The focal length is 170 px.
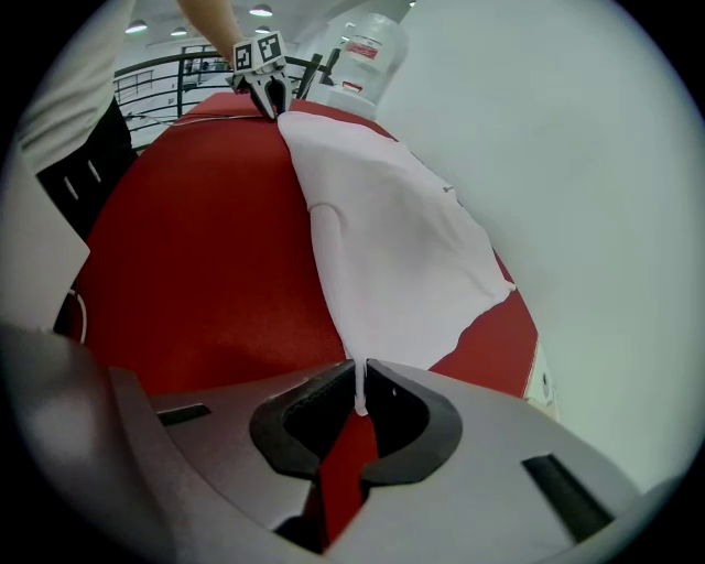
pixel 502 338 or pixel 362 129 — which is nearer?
pixel 502 338

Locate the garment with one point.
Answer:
(386, 242)

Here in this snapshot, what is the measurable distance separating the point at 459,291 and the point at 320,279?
163 millimetres

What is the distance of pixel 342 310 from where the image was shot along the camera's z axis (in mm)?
128

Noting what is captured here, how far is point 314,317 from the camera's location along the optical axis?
0.114 metres

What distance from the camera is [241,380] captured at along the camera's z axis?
3.01 inches

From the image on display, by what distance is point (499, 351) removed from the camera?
19.7 centimetres

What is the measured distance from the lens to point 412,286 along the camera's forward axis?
158 millimetres

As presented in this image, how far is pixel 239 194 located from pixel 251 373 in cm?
16.1

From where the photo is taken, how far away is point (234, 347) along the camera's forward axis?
83mm

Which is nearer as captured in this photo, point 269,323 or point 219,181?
point 269,323

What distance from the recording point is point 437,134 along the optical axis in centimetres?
48.3

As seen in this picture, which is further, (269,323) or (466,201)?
(466,201)

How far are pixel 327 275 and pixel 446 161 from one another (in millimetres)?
656

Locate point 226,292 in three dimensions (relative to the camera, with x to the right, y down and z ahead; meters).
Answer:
(-0.089, 0.008, 0.095)

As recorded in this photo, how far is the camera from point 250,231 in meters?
0.123

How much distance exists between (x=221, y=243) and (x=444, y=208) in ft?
1.203

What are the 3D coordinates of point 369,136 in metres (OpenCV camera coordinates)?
(0.027, -0.384, 0.359)
